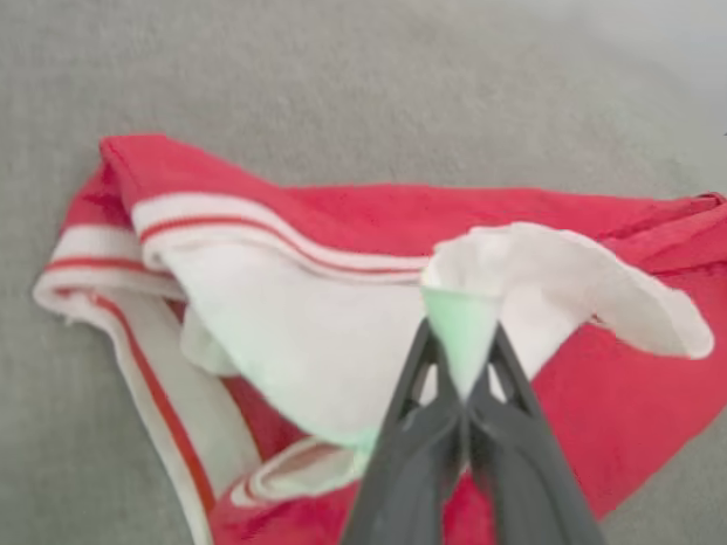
how far away is the point at <358, 143> from the camera in this shot
(Unit: mm) A rough figure will do. Digits only.
275
What distance separates the point at <227, 402> from the camera? (Unit: mm) A rough figure will do. Digits only.
184
Please report the distance between the lens and the point at <614, 4>. (Unit: mm) A rough figure will do. Digits only.
667
The point at <241, 433> and the point at <378, 126>: which one is nearer to the camera?
point at <241, 433>
